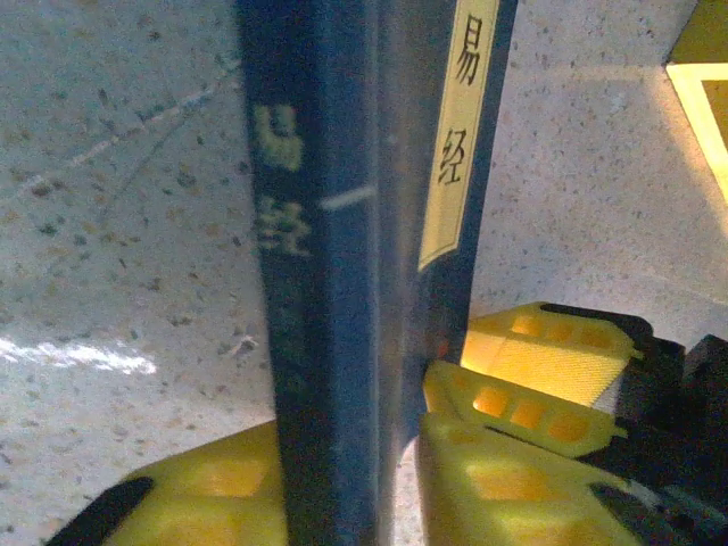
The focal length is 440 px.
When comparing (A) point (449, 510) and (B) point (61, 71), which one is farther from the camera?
(B) point (61, 71)

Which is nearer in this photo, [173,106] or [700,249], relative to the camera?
[173,106]

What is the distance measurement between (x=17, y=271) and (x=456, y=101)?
112mm

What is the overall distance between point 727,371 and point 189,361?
6.44 inches

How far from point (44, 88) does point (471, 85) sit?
0.102 m

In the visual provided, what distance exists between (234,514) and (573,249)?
0.664 ft

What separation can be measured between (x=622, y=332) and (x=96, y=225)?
6.49 inches

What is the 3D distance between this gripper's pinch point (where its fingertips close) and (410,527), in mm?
159

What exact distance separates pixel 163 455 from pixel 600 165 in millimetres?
210

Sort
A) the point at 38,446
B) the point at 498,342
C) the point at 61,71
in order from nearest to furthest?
the point at 61,71, the point at 38,446, the point at 498,342

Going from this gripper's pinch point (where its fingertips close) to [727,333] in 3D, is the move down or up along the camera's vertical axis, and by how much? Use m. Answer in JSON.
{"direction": "down", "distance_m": 0.024}

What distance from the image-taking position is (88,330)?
10.6 centimetres

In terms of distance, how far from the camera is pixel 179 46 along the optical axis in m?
0.096

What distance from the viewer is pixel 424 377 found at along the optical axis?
0.156 meters

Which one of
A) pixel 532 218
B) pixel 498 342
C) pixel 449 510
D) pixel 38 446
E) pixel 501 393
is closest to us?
pixel 449 510

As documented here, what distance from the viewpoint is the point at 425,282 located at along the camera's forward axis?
133mm

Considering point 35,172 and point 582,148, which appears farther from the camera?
point 582,148

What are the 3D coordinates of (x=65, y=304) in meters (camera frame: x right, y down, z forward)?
(-0.069, 0.007, 0.101)

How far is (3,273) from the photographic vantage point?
0.093m

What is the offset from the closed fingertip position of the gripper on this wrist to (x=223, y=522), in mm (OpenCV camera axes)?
(-19, -2, -37)

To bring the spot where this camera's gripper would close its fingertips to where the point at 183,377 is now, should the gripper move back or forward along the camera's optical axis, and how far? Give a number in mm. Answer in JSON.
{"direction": "forward", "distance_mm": 31}

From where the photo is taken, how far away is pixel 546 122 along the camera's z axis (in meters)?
0.171

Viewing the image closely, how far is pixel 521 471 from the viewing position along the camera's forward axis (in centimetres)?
6.9

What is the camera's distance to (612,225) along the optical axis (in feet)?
0.747

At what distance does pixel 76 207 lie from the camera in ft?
0.315

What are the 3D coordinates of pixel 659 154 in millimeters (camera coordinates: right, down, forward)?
(154, -62, 229)

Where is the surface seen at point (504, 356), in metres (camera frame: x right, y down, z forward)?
(0.054, 0.032, 0.169)
